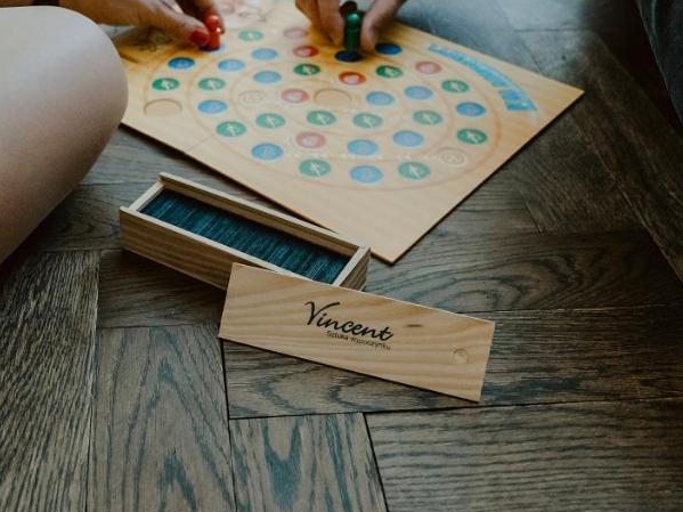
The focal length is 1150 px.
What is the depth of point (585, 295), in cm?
69.2
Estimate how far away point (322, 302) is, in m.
0.638
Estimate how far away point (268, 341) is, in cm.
65.4
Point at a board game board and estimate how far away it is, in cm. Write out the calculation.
Position in the image: (336, 114)
Opposite edges: (130, 79), (525, 144)
Size in the image = √((525 - 130)² + (144 - 79)²) = 400 px
Physical size ≈ 29.0 cm
Distance from the camera = focal length × physical size / size in the image = 1150 × 29.0 / 400 = 83.4 cm
